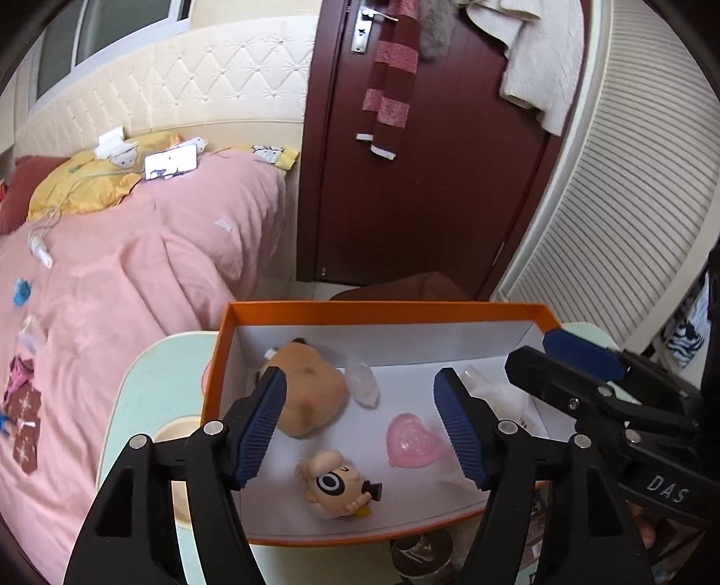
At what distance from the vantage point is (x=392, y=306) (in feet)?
0.55

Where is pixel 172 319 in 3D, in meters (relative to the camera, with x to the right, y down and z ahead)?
(-0.223, 0.021, 0.279)

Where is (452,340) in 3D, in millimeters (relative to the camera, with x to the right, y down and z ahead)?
(72, 30, 200)

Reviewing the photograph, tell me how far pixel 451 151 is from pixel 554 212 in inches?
16.46

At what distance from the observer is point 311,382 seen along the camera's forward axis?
0.16m

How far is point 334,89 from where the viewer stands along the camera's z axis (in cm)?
58.5

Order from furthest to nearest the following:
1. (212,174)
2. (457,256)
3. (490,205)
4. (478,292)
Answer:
(478,292) > (457,256) > (490,205) > (212,174)

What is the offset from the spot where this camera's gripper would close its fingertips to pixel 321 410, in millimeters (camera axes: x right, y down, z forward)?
(-21, 30, 23)

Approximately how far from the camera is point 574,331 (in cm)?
28.1

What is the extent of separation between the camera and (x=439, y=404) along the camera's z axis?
0.10 metres

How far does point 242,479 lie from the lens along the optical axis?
6.0cm

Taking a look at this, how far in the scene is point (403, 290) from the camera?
0.77m

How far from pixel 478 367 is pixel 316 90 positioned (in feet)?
2.44

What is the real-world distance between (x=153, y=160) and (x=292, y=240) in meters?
0.54

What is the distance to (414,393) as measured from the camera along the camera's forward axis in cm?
19.6

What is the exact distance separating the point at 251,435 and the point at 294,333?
97mm

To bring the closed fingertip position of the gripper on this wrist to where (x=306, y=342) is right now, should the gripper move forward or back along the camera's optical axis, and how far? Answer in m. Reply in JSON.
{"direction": "forward", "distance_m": 0.045}

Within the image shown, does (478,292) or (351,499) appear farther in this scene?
(478,292)

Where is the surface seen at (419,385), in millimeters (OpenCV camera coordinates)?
(47, 64, 200)

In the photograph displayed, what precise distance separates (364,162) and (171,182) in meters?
0.54

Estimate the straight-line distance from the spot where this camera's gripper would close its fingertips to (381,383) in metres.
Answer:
0.07

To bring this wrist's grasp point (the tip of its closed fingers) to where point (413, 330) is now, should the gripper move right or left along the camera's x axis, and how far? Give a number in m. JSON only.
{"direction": "right", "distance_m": 0.039}

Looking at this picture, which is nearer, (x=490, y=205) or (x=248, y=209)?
(x=248, y=209)

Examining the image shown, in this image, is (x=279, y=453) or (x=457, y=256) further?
(x=457, y=256)

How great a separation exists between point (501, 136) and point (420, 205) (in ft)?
1.18

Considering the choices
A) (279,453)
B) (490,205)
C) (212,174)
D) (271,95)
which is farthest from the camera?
(490,205)

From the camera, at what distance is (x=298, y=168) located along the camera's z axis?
73.8 centimetres
